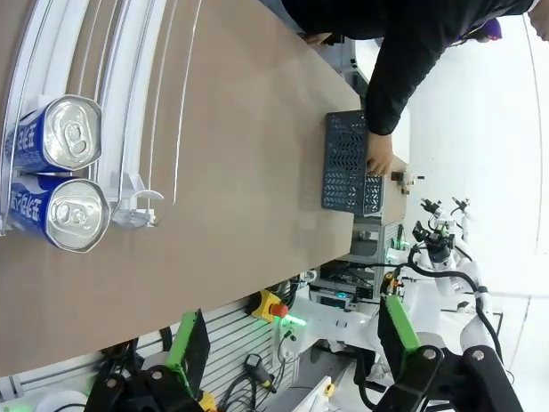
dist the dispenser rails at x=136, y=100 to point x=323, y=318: 33.4 in
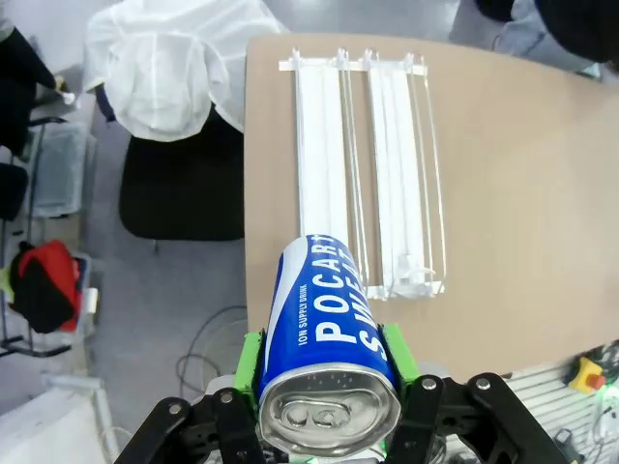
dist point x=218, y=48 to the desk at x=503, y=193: 27.0 in
